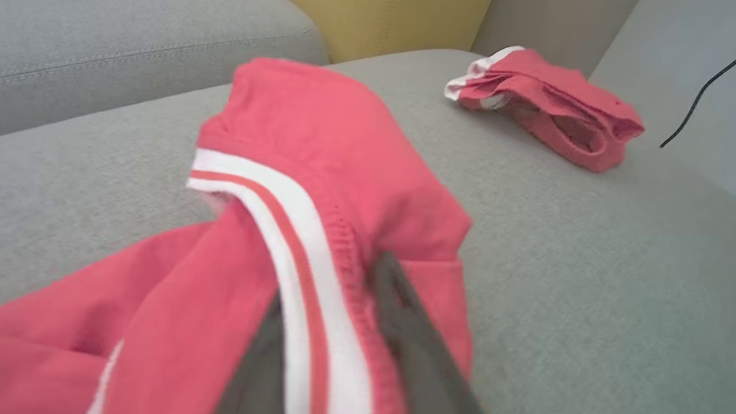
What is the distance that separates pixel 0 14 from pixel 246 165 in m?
0.466

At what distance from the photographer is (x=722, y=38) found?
0.753 meters

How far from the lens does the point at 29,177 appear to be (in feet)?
0.627

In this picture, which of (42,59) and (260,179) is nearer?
(260,179)

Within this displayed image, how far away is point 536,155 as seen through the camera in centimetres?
33.3

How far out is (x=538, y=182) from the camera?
30.0 centimetres

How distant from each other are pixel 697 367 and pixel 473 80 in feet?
0.877

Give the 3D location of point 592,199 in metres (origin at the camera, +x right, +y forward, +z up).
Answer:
(0.179, 0.305, 0.006)

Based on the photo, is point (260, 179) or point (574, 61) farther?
point (574, 61)

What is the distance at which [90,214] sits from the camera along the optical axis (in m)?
0.178

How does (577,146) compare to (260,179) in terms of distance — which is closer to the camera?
(260,179)

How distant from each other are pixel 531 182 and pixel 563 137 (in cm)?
7.0

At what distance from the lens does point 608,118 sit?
31.2 centimetres

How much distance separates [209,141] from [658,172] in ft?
1.431

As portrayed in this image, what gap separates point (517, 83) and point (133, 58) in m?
0.404

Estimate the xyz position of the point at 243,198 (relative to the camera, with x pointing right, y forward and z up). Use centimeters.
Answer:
(-3.8, 11.1, 0.3)

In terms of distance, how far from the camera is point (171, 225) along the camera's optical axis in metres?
0.182

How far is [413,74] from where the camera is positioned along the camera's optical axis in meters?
0.420

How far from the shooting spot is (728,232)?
0.341 m

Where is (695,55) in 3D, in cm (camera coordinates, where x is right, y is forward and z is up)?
(66.7, 78.8, 30.8)

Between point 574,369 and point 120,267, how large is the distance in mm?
210

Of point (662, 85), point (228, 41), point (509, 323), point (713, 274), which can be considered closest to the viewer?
point (509, 323)

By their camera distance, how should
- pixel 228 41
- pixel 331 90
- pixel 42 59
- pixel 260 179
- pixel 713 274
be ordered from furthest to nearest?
1. pixel 228 41
2. pixel 42 59
3. pixel 713 274
4. pixel 331 90
5. pixel 260 179
